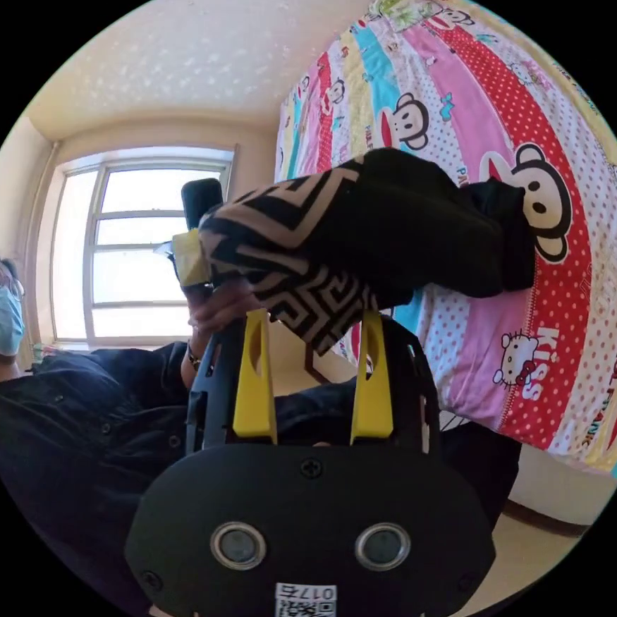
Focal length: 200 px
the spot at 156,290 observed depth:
137 centimetres
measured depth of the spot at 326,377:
191 centimetres
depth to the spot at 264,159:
135 centimetres
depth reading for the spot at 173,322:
145 centimetres
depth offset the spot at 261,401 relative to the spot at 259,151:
-125 centimetres
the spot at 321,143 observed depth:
60 centimetres
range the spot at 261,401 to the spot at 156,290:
182 centimetres
